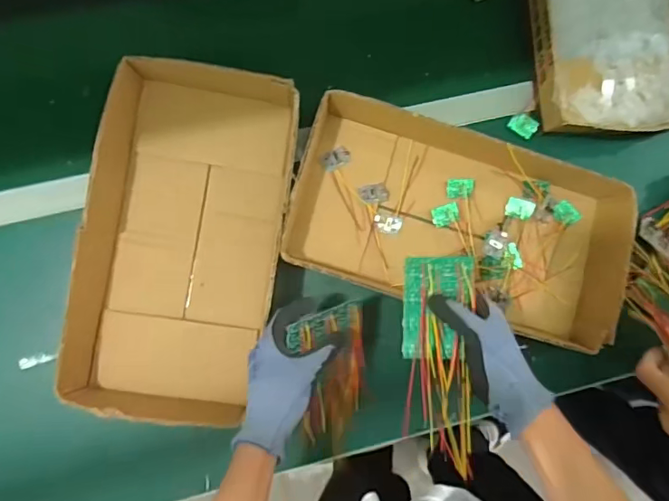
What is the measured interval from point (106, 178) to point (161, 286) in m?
0.172

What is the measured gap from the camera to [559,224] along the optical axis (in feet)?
2.183

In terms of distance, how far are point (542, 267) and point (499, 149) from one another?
175mm

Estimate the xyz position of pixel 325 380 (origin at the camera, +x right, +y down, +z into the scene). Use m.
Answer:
(-0.010, 0.148, 0.585)

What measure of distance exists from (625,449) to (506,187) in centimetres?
52.8

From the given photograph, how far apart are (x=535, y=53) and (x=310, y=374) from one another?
514mm

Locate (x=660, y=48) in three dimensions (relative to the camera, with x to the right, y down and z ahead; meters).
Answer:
(0.454, -0.282, 0.673)

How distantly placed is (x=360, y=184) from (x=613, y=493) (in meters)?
0.448

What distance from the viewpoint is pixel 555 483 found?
409mm

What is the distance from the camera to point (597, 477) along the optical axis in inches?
15.50

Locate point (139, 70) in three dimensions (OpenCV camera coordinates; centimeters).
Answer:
(-23.1, -21.5, 62.9)

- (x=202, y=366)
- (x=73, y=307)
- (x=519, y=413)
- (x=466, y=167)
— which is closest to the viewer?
(x=519, y=413)

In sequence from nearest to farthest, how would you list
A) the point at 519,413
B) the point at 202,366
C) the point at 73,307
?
the point at 519,413 < the point at 73,307 < the point at 202,366

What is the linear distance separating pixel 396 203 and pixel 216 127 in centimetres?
28.2

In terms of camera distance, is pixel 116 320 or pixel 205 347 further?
pixel 205 347

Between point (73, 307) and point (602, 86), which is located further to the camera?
point (602, 86)

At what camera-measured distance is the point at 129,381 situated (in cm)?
69.5

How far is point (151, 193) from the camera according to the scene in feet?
2.316

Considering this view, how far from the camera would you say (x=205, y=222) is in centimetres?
67.7

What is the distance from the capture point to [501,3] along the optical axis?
0.720 metres

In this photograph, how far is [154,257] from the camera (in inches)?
28.41

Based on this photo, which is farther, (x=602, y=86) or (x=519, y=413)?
(x=602, y=86)

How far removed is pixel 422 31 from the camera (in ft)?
2.352
